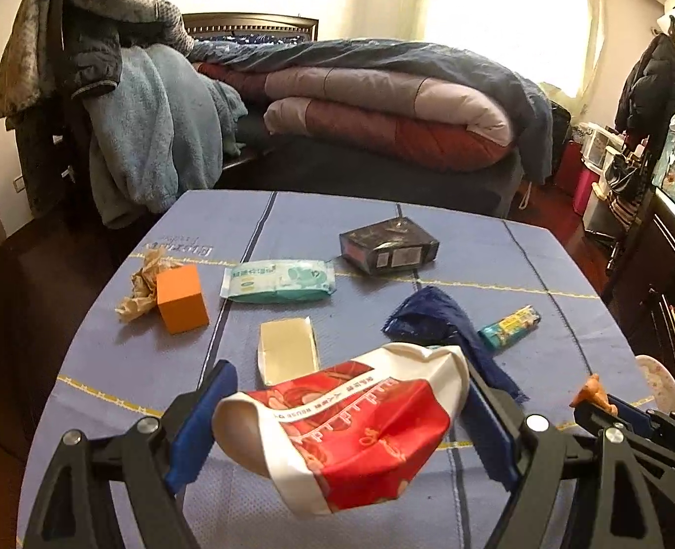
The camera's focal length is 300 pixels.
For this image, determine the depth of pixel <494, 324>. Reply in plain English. Pixel <494, 324> sits about 23.0 centimetres away.
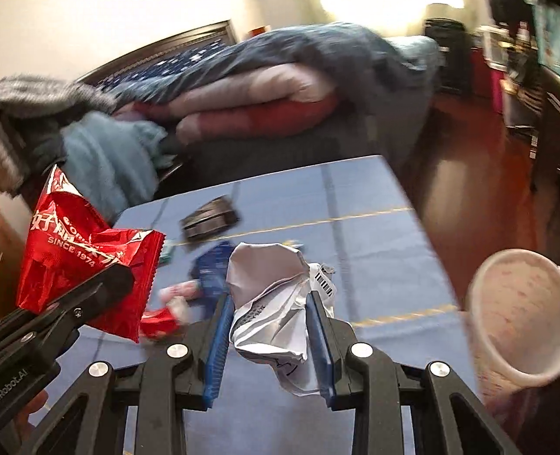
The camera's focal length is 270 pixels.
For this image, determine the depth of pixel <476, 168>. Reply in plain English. Pixel <476, 168> sits about 111.7 centimetres away.
